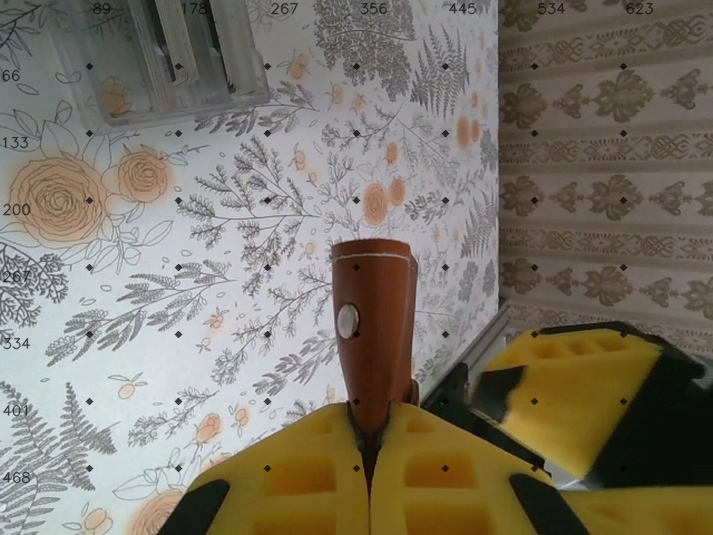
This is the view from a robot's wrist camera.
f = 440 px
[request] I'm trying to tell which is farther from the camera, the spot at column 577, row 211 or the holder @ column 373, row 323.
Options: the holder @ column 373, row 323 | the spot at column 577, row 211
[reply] the spot at column 577, row 211
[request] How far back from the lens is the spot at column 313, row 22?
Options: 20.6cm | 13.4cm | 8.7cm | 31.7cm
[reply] 31.7cm
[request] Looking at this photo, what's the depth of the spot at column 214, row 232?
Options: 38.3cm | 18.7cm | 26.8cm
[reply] 26.8cm
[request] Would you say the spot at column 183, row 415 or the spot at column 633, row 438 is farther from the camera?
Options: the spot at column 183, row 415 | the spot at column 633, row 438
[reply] the spot at column 183, row 415
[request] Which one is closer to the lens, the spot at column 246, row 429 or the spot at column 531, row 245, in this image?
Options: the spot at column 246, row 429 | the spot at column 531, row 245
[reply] the spot at column 246, row 429
